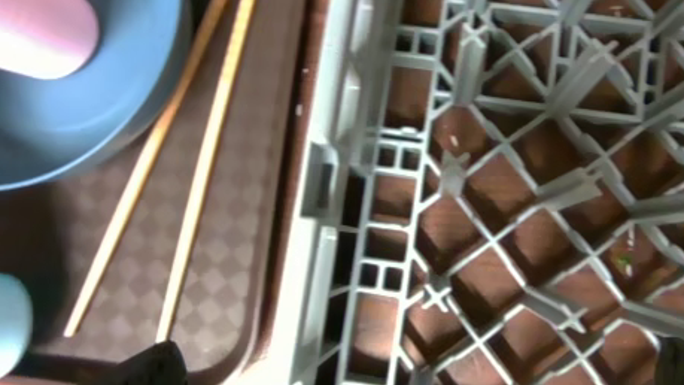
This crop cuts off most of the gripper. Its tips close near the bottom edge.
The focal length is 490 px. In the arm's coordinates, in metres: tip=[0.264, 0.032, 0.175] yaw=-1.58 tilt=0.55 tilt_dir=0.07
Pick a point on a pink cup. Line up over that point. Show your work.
Pink cup: pixel (18, 26)
Spot straight below the gripper: (426, 305)
Offset right in the picture ≈ -0.202 m
Offset up in the picture ≈ 0.138 m
Picture right, in the arm's axes = (cos(yaw), sin(yaw)) = (cos(-1.58), sin(-1.58)) = (-0.009, -1.000)
Picture up, in the arm's axes = (-sin(yaw), cos(yaw)) = (1.000, -0.009)
Move = offset right × picture right + offset up × picture up = -0.202 × (-0.009, -1.000) + 0.138 × (1.000, -0.009) = (0.140, 0.201) m
Target = tip + move = (0.264, 0.032) + (0.140, 0.201) = (0.404, 0.233) m
Length of the move = √(0.140² + 0.201²) = 0.245 m
Lined up before the move (within 0.02 m)? 0.245 ≥ 0.02, so no
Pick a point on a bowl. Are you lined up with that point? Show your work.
Bowl: pixel (29, 130)
Spot straight below the gripper: (426, 305)
Offset right in the picture ≈ -0.246 m
Offset up in the picture ≈ 0.102 m
Picture right, in the arm's axes = (cos(yaw), sin(yaw)) = (cos(-1.58), sin(-1.58)) = (-0.009, -1.000)
Picture up, in the arm's axes = (-sin(yaw), cos(yaw)) = (1.000, -0.009)
Move = offset right × picture right + offset up × picture up = -0.246 × (-0.009, -1.000) + 0.102 × (1.000, -0.009) = (0.104, 0.245) m
Target = tip + move = (0.264, 0.032) + (0.104, 0.245) = (0.368, 0.277) m
Length of the move = √(0.104² + 0.245²) = 0.266 m
Lined up (within 0.02 m)? 0.266 ≥ 0.02, so no
